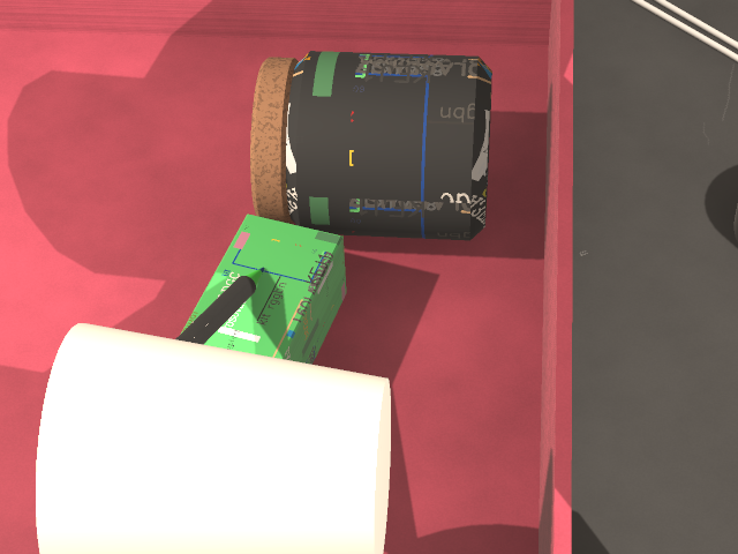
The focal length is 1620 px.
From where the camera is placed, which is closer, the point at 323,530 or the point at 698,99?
the point at 323,530

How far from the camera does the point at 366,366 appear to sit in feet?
2.203

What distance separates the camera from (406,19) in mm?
801

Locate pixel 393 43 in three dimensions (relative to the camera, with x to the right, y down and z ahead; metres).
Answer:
(0.012, -0.117, 0.812)

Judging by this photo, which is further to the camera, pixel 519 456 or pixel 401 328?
pixel 401 328

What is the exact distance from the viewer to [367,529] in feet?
1.541

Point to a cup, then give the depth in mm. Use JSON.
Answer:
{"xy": [208, 451], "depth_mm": 466}

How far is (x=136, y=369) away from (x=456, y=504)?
18.8 centimetres

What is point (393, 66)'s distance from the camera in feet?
2.228

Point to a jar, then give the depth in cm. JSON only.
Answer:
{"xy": [373, 143], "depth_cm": 66.4}

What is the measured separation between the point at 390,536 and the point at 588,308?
144 mm

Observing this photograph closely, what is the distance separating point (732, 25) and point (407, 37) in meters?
0.163

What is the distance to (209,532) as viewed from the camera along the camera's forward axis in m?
0.468

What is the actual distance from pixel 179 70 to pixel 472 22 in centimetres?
14.7

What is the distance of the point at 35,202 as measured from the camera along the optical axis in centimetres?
74.2

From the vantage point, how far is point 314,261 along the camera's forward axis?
662 millimetres

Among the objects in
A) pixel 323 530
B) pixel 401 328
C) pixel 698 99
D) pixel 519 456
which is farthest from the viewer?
pixel 698 99

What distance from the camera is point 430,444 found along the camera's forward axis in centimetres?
64.4

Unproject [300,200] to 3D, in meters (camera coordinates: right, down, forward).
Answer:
(-0.029, -0.032, 0.677)
